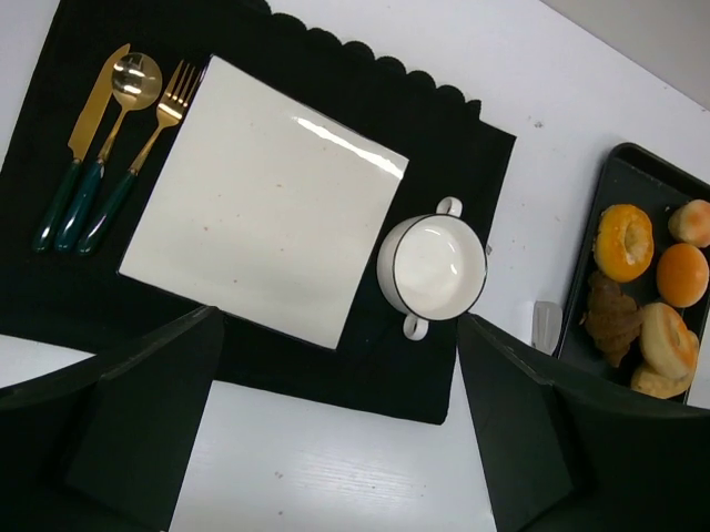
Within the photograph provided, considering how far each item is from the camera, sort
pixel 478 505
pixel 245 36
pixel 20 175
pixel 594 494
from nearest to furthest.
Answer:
pixel 594 494 → pixel 20 175 → pixel 245 36 → pixel 478 505

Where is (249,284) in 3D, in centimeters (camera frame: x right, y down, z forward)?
(-10.0, 1.3, 41.0)

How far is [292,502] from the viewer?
44.5cm

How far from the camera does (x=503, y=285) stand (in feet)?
1.707

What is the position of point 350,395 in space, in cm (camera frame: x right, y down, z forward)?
(-0.5, 12.9, 45.0)

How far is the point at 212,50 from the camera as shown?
399 millimetres

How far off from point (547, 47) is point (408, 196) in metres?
0.276

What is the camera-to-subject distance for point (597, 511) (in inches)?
2.77

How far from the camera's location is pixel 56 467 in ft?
0.220

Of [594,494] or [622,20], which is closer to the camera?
[594,494]

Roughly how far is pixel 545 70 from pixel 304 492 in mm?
563

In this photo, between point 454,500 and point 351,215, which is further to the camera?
point 454,500

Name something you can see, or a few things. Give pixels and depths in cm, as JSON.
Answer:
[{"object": "white plate", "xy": [266, 200], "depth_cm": 41.5}]

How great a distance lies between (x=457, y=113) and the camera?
19.04 inches

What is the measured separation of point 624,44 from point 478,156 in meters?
0.273

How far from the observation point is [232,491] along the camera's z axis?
1.397ft

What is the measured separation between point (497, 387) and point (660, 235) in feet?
2.076

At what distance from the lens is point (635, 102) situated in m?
0.583
